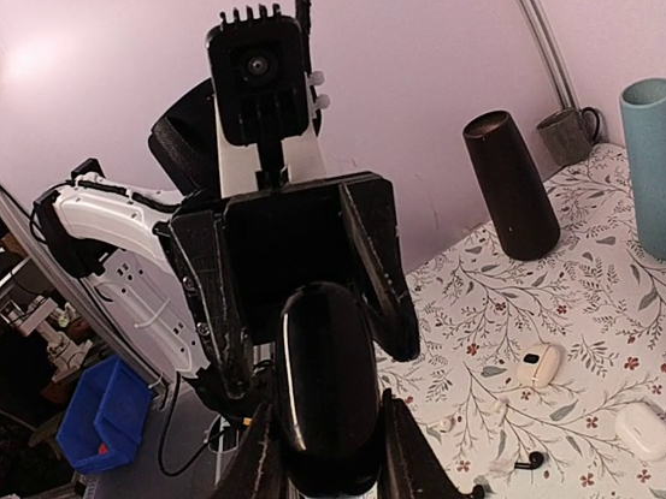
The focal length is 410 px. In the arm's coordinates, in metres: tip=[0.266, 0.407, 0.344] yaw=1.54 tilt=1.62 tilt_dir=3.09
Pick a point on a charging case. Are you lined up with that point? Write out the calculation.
Charging case: pixel (641, 427)
Where the gripper would land if it went straight down: (333, 417)
Error right in the image ≈ 0.140 m
Error up in the image ≈ 0.095 m (as if seen from straight overhead; perspective puts the point's pixel below the landing spot)
Image right, in the arm's axes = (cos(yaw), sin(yaw)) = (cos(1.54), sin(1.54)) = (0.031, 1.000)
Image up, in the arm's axes = (-sin(yaw), cos(yaw)) = (-1.000, 0.031)
Move = error right × image right + error up × image up = 0.140 × (0.031, 1.000) + 0.095 × (-1.000, 0.031) = (-0.091, 0.143) m
New position = tip + move = (0.266, 0.407) + (-0.091, 0.143) = (0.175, 0.550) m
Length of the move = √((-0.091)² + 0.143²) = 0.169 m
Lined up (within 0.02 m)? 0.169 ≥ 0.02, so no
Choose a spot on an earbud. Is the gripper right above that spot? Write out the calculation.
Earbud: pixel (536, 457)
Where the gripper would land if it went straight down: (333, 417)
Error right in the image ≈ 0.042 m
Error up in the image ≈ 0.131 m (as if seen from straight overhead; perspective puts the point's pixel below the landing spot)
Image right, in the arm's axes = (cos(yaw), sin(yaw)) = (cos(1.54), sin(1.54)) = (0.031, 1.000)
Image up, in the arm's axes = (-sin(yaw), cos(yaw)) = (-1.000, 0.031)
Move = error right × image right + error up × image up = 0.042 × (0.031, 1.000) + 0.131 × (-1.000, 0.031) = (-0.130, 0.046) m
New position = tip + move = (0.266, 0.407) + (-0.130, 0.046) = (0.136, 0.453) m
Length of the move = √((-0.130)² + 0.046²) = 0.138 m
Lined up (within 0.02 m)? 0.138 ≥ 0.02, so no
